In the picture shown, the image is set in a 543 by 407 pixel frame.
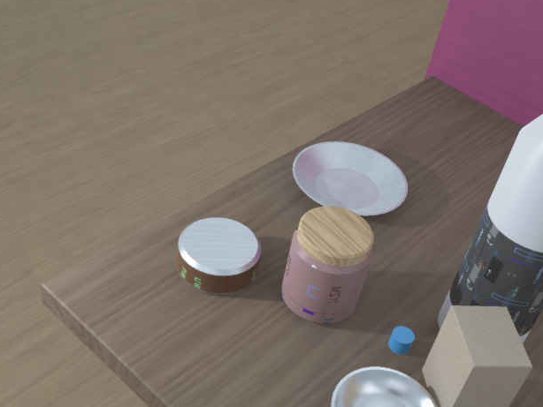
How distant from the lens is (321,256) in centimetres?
68.7

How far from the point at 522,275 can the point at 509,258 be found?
0.069 ft

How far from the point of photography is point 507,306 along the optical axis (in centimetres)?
68.4

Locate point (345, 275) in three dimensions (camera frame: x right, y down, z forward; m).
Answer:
(0.069, 0.068, 0.696)

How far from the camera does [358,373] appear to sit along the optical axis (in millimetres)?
682

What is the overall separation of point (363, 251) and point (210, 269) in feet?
0.499

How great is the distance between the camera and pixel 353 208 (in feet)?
2.900

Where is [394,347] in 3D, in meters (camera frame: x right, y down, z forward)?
(0.121, 0.141, 0.726)

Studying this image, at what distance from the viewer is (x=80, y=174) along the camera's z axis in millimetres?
1860

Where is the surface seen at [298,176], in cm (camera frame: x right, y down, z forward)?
(3.2, -3.3, 89.2)

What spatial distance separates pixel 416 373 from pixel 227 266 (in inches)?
8.29

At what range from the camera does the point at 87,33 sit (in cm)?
238.6

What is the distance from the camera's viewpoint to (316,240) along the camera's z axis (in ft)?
2.276

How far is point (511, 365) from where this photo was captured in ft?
2.015

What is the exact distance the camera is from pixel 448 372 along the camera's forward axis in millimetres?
655
